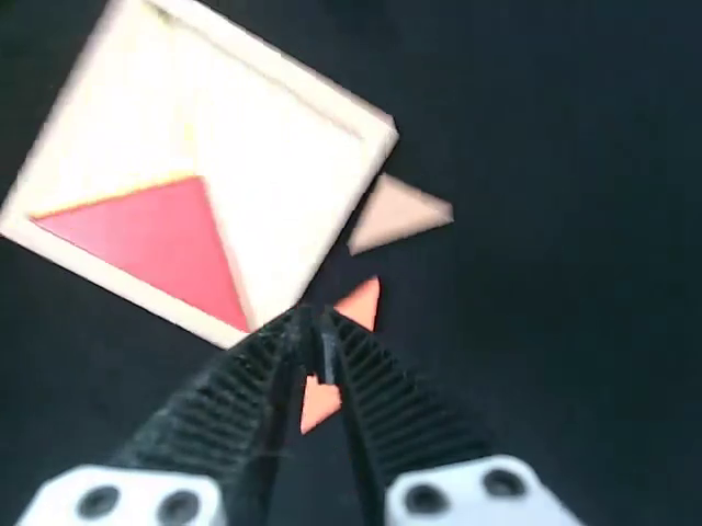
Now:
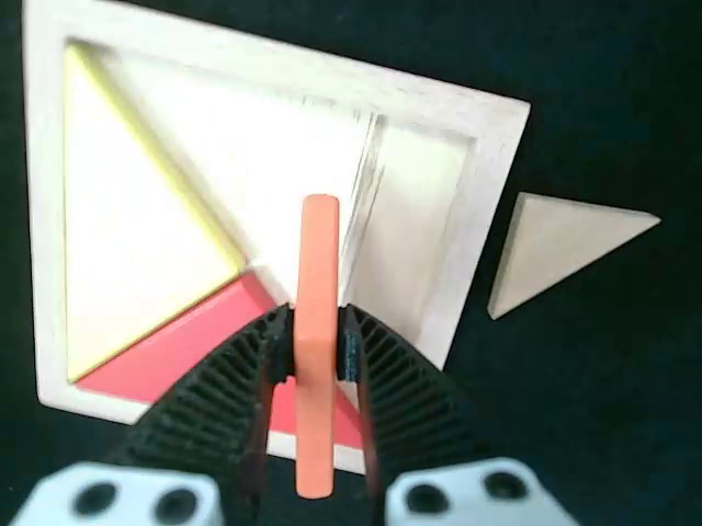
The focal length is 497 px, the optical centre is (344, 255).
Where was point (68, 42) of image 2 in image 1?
out of view
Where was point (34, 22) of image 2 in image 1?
out of view
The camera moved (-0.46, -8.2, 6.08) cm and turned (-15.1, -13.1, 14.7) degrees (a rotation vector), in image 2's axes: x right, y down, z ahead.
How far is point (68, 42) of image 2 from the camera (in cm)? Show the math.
Match in image 1: out of view, so can't triangulate
Estimated depth ≈ 11.9 cm
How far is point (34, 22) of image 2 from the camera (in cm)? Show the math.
Match in image 1: out of view, so can't triangulate
Estimated depth ≈ 11.7 cm
